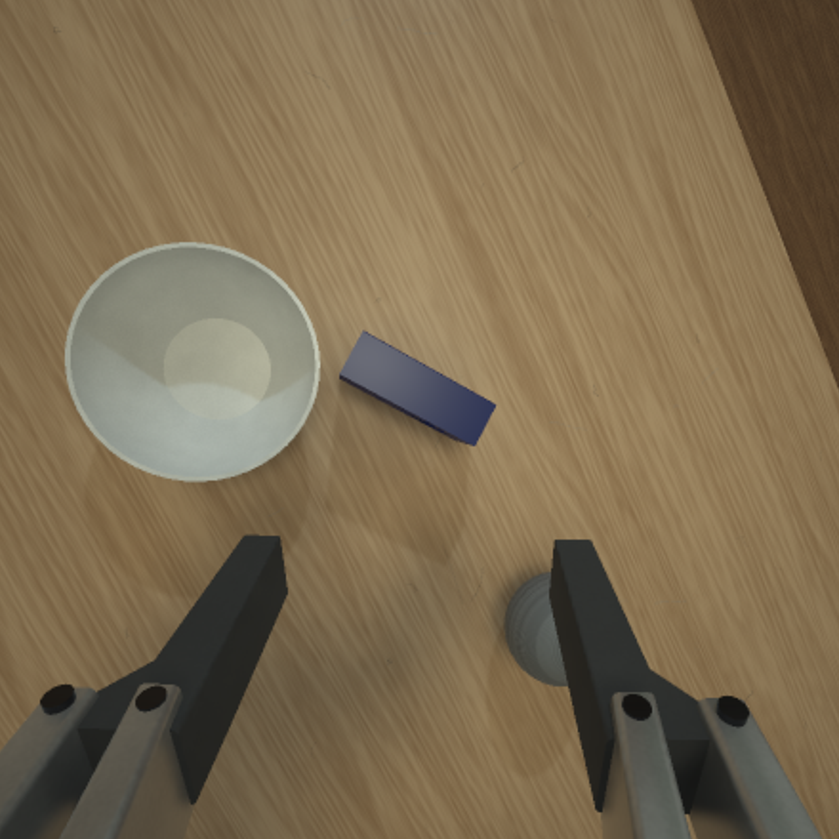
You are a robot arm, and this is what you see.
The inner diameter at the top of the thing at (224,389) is 3.9 in.
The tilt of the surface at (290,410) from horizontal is 61°.
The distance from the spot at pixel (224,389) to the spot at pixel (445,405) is 4.5 in.
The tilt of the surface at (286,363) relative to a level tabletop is 53°.
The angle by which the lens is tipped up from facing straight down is 8°.
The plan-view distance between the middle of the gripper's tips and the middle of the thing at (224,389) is 3.9 in.
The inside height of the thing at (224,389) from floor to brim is 1.6 in.
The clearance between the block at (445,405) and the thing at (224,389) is 0.3 in.
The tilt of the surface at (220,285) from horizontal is 56°.
